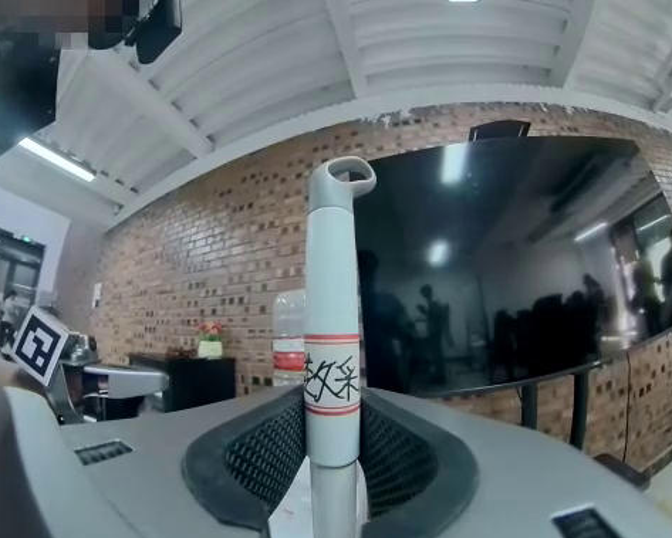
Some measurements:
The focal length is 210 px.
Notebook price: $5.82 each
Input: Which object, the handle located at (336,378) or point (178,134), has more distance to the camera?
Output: Point (178,134)
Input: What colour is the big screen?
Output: Black
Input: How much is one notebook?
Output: One notebook costs $5.82.
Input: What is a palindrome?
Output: A palindrome is a word or phrase that reads the same forwards and backwards.
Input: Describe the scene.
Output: This is a wide, distorted view of an indoor room with a brick wall and a white ribbed ceiling. A light-coloured upright post with a looped top and a label stands in the centre, with a large dark screen to the right. On the left there are a black-and-white square marker and a dark cabinet with flowers near it.
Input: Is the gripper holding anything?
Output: No clear sign that it is
